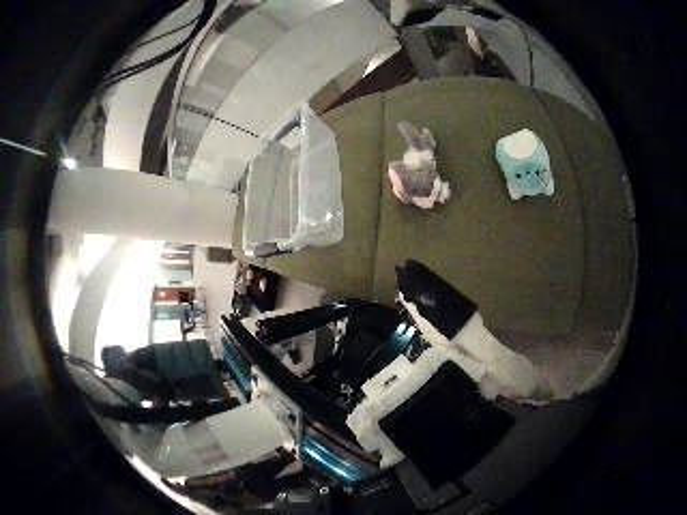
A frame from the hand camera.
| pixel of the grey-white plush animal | 417,172 |
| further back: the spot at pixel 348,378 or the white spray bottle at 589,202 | Can't see any white spray bottle. |
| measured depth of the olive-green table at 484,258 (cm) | 26.1 |
